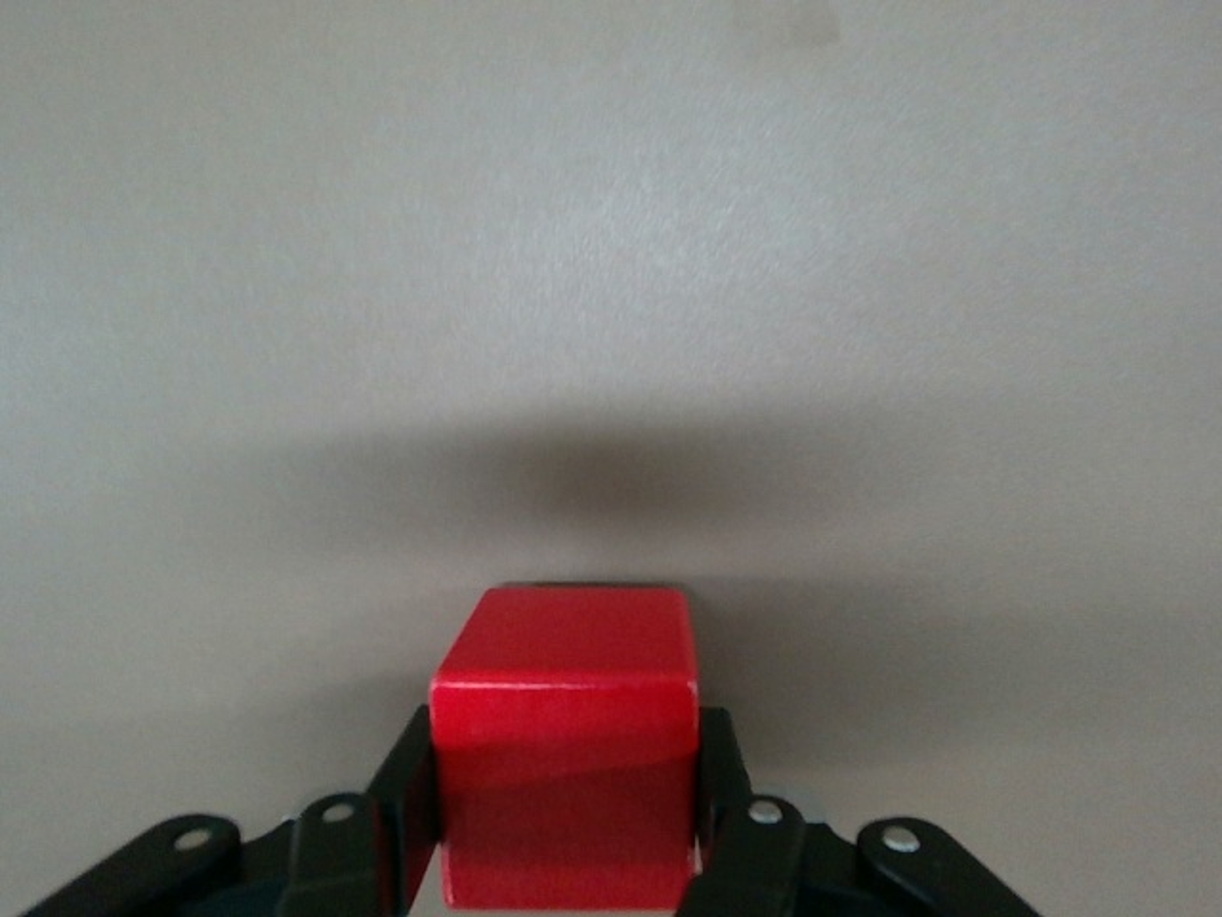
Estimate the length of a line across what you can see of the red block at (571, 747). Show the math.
Actual size: about 4.6 cm
Opposite edges: (436, 747), (695, 747)
Size in pixels = 695 - 436 = 259 px
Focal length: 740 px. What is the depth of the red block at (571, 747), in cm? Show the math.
Depth = focal length * actual size / size in pixels = 740 * 4.6 / 259 = 13.1 cm
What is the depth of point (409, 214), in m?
0.173
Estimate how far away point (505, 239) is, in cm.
17.4
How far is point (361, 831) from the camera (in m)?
0.110
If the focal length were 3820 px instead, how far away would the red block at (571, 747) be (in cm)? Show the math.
Depth = focal length * actual size / size in pixels = 3820 * 4.6 / 259 = 67.8 cm
